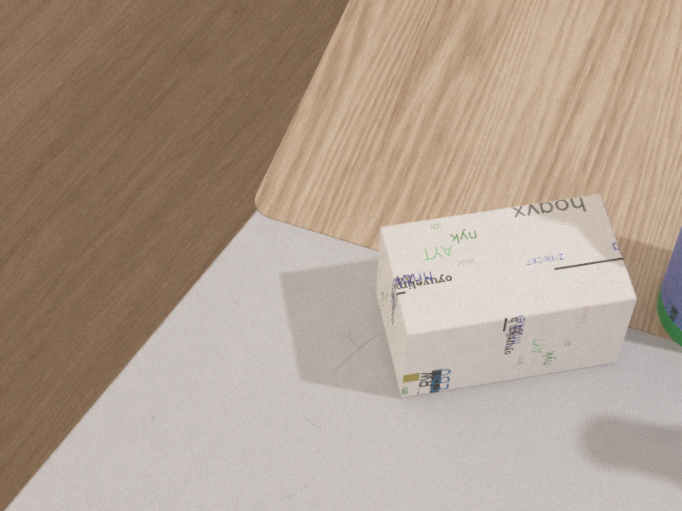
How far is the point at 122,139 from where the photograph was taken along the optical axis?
2188 mm

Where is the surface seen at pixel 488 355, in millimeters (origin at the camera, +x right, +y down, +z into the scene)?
(84, 57, 880)

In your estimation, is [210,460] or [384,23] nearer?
[210,460]

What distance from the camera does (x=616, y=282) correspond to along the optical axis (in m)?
0.863

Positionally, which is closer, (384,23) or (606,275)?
(606,275)

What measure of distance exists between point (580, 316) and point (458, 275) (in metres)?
0.072

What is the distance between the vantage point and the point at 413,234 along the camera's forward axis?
87.9cm

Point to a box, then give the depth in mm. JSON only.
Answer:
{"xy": [502, 294], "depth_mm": 857}

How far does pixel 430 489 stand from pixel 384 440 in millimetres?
40

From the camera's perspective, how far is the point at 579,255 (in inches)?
34.35

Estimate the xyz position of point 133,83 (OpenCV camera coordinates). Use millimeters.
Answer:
(-303, -251, 2244)

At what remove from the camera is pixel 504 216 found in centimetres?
88.6

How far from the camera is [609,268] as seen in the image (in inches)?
34.16

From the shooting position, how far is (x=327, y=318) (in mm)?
935

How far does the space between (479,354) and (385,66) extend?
0.833 ft

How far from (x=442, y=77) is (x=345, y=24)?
0.081 m

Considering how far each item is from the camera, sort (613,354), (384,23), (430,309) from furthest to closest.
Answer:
(384,23) → (613,354) → (430,309)

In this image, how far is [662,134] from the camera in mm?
1014
